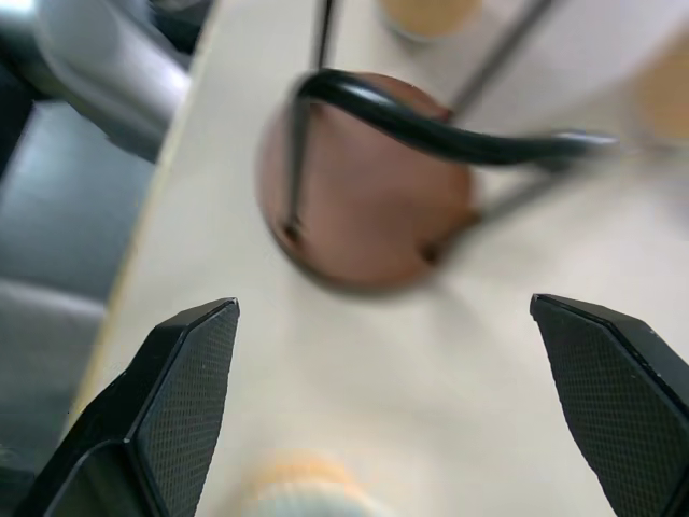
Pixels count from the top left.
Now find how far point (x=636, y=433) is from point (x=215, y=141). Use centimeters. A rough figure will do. 20 cm or so.
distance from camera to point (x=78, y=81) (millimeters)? Depth: 330 mm.
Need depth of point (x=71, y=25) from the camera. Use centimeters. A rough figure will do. About 31 cm.
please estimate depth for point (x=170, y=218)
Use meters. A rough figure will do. Its depth is about 0.20 m.
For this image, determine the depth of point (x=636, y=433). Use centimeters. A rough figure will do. It's about 7 cm away.
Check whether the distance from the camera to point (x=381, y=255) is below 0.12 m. no
